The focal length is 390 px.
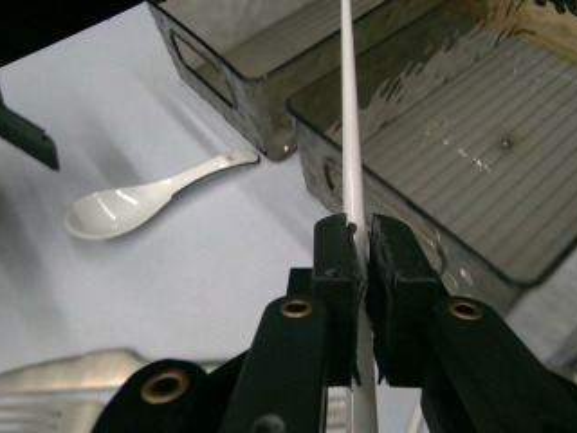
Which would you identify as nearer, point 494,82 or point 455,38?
point 455,38

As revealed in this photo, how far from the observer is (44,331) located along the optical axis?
9.98 inches

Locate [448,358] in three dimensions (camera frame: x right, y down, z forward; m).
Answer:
(0.025, 0.022, 0.059)

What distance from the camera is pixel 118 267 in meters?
0.27

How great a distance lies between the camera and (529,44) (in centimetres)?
32.2

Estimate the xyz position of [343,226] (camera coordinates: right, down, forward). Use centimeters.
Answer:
(1.3, 0.2, 9.3)

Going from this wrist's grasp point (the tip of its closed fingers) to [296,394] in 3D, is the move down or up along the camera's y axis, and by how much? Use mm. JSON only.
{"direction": "down", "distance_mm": 16}

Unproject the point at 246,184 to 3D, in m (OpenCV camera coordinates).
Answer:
(-0.030, -0.023, 0.289)

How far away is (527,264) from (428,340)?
0.19m

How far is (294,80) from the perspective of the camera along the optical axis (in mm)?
247

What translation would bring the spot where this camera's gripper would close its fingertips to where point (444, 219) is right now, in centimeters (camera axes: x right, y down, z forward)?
(8.3, -0.5, 13.5)

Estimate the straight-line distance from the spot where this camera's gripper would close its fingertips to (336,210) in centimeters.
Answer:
14.1

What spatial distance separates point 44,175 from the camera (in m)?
0.33

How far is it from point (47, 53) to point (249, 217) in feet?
1.07

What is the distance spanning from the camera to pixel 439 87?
0.31m

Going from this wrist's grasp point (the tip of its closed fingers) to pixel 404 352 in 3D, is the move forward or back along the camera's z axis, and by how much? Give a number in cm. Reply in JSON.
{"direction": "back", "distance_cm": 3.9}

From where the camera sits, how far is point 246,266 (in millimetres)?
252

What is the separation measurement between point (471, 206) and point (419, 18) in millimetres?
125

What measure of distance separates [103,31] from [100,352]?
35.8 cm

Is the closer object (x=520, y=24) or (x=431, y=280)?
(x=431, y=280)

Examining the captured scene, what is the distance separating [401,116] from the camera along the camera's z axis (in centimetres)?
30.0

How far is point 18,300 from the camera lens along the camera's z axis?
0.885ft

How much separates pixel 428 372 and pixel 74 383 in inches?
8.97

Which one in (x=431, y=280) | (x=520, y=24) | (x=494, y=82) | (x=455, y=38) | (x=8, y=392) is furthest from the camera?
(x=520, y=24)

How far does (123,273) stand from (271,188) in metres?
0.11

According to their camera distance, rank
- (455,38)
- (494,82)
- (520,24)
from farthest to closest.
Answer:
(520,24) → (494,82) → (455,38)

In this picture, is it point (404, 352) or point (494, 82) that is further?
point (494, 82)
